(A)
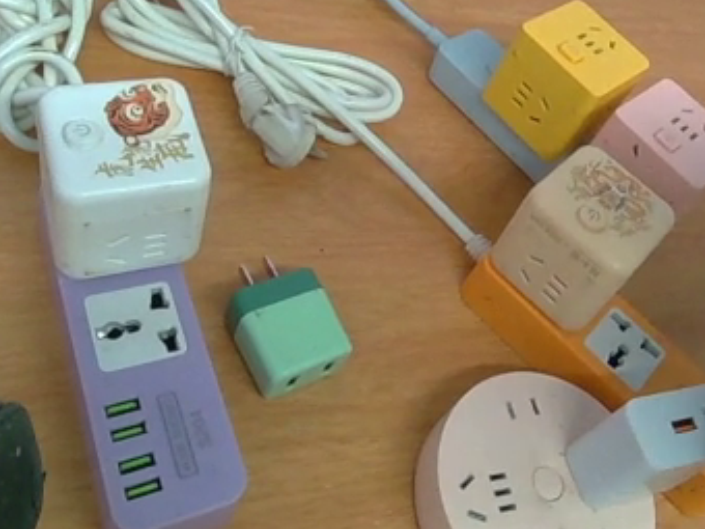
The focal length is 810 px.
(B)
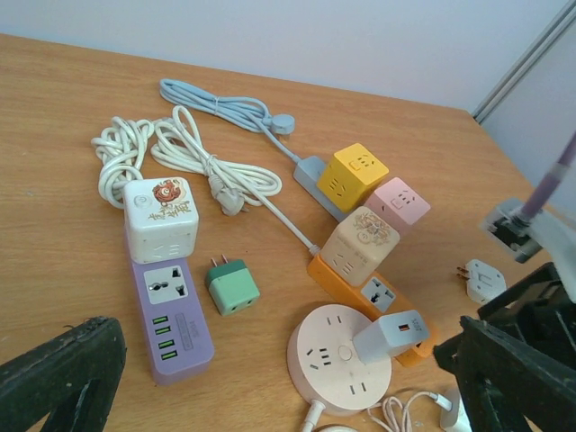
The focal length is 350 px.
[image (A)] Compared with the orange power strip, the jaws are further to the left in the image.
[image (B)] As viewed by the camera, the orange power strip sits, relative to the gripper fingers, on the right.
